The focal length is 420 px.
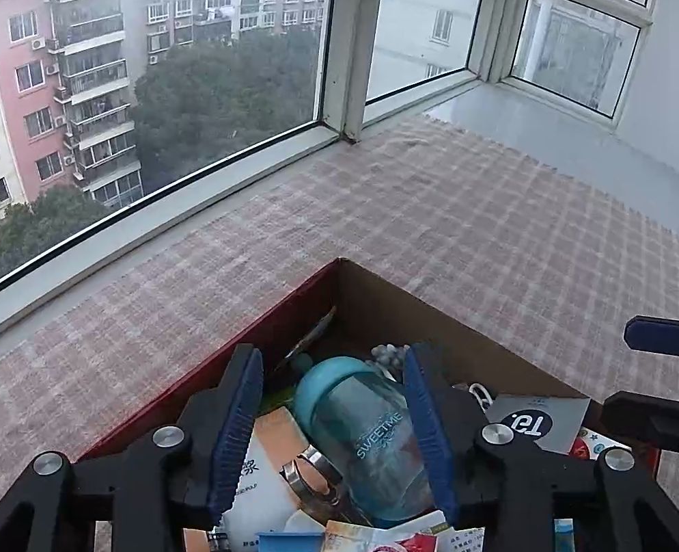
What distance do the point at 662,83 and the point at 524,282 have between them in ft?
3.028

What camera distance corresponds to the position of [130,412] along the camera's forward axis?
30.5cm

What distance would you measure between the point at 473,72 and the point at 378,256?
94.5 centimetres

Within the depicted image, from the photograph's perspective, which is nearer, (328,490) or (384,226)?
(328,490)

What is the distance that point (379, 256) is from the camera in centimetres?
48.2

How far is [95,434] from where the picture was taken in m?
0.282

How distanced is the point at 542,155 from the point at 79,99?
0.812 m

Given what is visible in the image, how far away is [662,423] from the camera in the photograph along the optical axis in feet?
0.372

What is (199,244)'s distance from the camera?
1.523ft

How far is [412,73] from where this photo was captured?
875mm

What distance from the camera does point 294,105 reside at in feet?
2.024

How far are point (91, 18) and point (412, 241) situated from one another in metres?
0.439

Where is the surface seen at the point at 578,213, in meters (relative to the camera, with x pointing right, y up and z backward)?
(0.402, 0.099, -0.617)

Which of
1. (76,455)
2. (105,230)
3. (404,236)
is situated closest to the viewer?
(76,455)

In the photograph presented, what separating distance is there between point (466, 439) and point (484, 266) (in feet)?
1.428

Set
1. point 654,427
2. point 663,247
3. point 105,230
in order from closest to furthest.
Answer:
1. point 654,427
2. point 105,230
3. point 663,247

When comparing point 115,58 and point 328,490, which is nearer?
point 328,490

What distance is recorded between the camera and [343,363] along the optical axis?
0.278m

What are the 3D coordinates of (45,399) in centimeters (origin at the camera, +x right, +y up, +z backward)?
(-25.8, -11.4, -29.3)

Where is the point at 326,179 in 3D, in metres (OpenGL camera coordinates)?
(-0.018, 0.138, -0.592)

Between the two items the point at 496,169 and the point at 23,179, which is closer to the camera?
the point at 23,179

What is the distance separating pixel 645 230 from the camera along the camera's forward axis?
61.4 cm

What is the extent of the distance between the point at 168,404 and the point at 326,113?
22.25 inches
